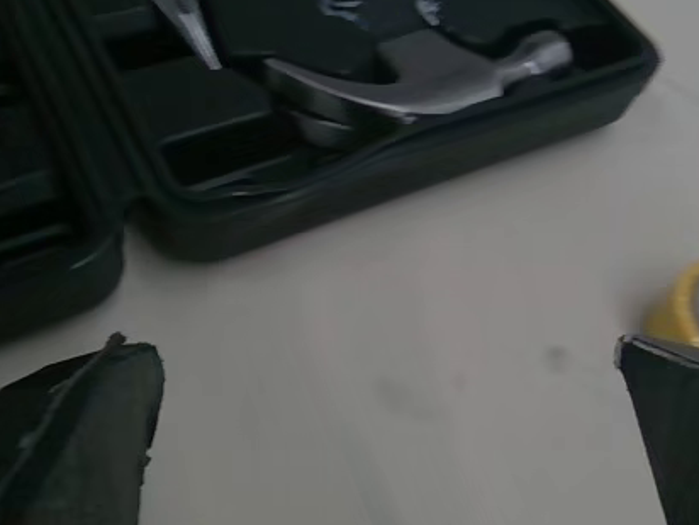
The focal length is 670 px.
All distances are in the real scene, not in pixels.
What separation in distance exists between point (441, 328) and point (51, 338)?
0.11 metres

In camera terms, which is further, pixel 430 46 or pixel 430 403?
pixel 430 46

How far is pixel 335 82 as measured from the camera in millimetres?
218

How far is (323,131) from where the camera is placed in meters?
0.22

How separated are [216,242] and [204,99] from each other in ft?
0.17

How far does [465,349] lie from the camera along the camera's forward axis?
0.624ft

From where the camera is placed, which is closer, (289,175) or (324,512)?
(324,512)

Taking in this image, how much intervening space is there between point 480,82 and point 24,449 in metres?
0.20

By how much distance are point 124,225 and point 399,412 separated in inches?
3.52

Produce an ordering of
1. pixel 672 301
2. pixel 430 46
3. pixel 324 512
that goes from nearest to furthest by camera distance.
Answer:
1. pixel 324 512
2. pixel 672 301
3. pixel 430 46

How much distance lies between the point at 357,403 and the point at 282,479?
0.03 m

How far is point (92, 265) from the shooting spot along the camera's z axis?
0.17 m

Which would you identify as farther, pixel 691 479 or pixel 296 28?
pixel 296 28

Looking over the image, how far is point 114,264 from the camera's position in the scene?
0.18 metres

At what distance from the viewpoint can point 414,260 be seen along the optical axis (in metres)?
0.21

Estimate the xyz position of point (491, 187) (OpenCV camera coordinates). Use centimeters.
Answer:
(4.8, -2.5, 22.9)

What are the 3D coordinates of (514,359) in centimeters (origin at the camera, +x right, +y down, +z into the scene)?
(4.8, 2.8, 19.0)

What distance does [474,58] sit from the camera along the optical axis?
0.785ft

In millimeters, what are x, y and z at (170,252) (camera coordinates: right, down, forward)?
(-52, -3, 193)

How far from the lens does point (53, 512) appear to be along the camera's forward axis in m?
0.06

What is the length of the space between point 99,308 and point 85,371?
113 mm

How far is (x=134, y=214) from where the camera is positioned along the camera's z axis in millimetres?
199

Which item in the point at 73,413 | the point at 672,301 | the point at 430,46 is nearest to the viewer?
the point at 73,413
